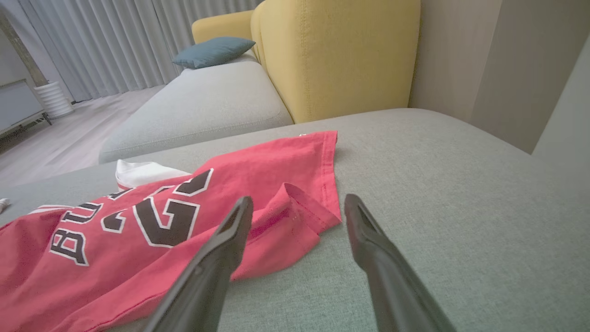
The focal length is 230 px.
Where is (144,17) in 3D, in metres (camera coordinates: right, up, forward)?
(-1.987, 2.186, 2.871)

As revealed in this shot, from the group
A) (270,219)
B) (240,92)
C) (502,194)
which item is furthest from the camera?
(240,92)

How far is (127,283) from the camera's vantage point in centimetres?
18.3

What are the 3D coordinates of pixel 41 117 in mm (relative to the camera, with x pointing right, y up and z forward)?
(-2821, 740, 2377)

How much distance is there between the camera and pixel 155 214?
20.0 cm

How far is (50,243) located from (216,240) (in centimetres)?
24.1

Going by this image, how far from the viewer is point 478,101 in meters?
0.46

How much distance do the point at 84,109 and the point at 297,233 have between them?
148.54 inches

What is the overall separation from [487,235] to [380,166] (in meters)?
0.13

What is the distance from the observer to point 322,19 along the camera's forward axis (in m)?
0.47

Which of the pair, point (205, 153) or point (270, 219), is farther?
point (205, 153)

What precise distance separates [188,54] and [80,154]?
1.02 metres

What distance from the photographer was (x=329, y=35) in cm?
49.0

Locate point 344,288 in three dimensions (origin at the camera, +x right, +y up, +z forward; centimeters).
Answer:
(3.9, -8.4, 18.2)

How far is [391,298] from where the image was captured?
65 mm

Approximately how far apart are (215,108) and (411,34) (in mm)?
550

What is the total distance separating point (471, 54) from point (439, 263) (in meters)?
0.47

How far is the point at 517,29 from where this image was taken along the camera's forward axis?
1.269 feet

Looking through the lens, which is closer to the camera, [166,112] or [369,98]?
[369,98]

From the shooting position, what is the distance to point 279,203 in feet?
0.61

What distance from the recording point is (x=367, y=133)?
0.38 m

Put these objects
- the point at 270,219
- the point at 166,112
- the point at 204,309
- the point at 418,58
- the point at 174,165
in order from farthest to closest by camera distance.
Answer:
the point at 166,112 → the point at 418,58 → the point at 174,165 → the point at 270,219 → the point at 204,309

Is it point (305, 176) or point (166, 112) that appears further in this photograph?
point (166, 112)
